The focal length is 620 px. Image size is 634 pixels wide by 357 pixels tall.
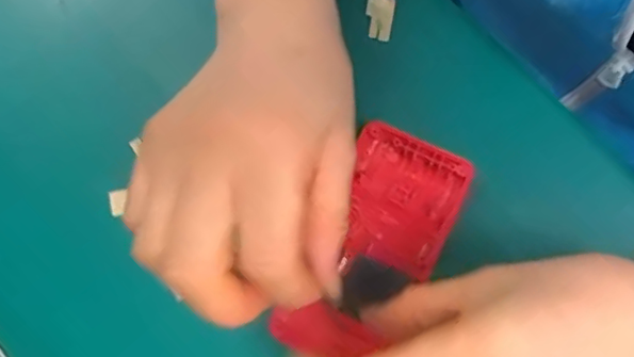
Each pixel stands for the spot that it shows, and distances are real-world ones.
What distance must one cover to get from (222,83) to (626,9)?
0.157 metres

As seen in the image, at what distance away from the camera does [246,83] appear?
0.228m

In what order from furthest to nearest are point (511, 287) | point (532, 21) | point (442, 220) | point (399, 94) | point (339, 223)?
point (399, 94) → point (532, 21) → point (442, 220) → point (339, 223) → point (511, 287)

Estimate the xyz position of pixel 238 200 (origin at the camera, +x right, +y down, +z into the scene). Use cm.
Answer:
(-2.5, 0.7, 20.4)

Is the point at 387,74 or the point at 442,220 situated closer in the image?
the point at 442,220

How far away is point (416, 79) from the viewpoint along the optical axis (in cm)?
39.1

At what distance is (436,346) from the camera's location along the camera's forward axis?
183 mm

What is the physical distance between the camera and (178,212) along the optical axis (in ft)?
0.682

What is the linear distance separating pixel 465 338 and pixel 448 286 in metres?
0.046

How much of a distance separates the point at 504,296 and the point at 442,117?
0.202 m

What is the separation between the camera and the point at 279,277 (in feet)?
0.683

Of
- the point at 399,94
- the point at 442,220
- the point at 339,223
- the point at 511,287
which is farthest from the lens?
the point at 399,94

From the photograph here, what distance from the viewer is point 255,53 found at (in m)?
0.237

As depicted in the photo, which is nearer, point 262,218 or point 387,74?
point 262,218

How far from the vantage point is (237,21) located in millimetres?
253

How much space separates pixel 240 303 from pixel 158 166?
54mm

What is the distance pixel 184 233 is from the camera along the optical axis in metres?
0.204

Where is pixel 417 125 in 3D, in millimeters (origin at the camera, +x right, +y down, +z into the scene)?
(63, -34, 389)

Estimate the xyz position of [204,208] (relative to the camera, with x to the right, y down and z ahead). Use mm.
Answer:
(-36, 10, 205)

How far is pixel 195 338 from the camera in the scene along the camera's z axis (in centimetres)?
44.9

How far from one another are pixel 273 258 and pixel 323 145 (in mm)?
44

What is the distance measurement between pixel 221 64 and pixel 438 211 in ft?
0.463

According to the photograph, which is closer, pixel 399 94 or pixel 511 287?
pixel 511 287
